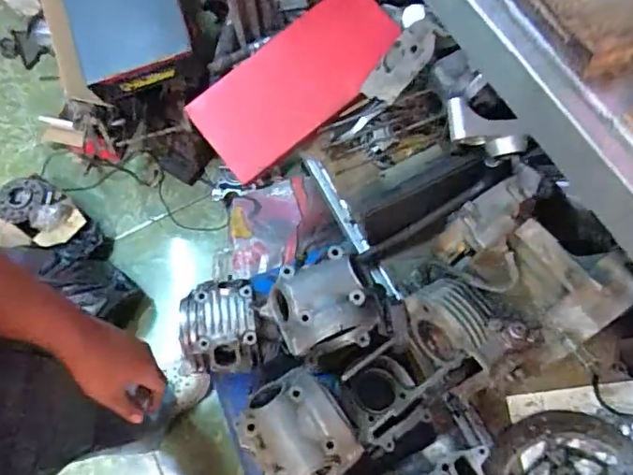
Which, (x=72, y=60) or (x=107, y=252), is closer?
(x=72, y=60)

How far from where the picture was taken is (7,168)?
1.497m

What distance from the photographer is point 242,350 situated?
0.720 m

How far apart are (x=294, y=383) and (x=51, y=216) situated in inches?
37.74

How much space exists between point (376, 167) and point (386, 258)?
0.505 ft

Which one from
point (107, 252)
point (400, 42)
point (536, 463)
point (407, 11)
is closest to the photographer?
point (536, 463)

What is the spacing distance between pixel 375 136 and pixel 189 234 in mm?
714

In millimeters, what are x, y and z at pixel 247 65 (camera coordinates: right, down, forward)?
(-120, -299, 923)

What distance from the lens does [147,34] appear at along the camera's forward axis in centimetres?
133.1

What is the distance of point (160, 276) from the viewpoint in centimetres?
139.2

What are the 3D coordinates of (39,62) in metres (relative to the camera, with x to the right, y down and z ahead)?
(-0.838, -0.532, 1.606)

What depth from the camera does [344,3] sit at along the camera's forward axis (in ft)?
2.951

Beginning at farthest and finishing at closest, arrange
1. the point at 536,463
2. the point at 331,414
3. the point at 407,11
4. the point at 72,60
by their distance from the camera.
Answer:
1. the point at 72,60
2. the point at 407,11
3. the point at 536,463
4. the point at 331,414

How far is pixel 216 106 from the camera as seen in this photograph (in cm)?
91.8

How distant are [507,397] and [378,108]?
1.515 feet

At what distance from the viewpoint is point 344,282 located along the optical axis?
63.2cm

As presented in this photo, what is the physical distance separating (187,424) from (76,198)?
68.0cm

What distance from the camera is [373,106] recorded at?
0.824 metres

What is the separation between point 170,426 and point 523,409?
0.807 m

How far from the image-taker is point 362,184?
0.870m

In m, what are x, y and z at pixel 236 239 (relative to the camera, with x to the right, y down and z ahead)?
(-0.165, 0.005, 1.095)

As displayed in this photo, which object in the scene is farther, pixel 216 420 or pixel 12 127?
pixel 12 127

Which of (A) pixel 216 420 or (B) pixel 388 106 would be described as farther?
(A) pixel 216 420
